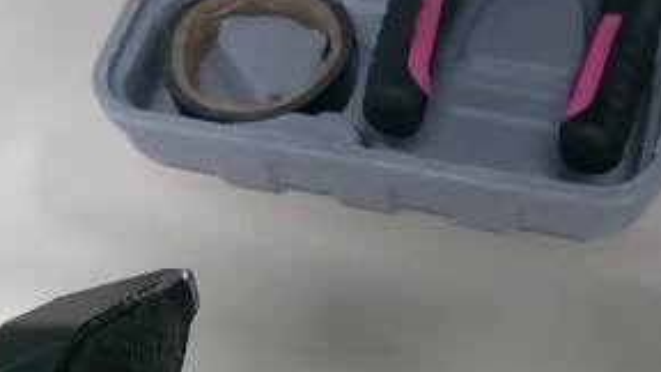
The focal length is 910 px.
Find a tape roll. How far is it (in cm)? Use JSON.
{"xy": [187, 35], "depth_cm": 20.4}
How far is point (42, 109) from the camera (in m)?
0.207
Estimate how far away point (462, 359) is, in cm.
17.3
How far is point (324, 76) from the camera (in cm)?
19.6
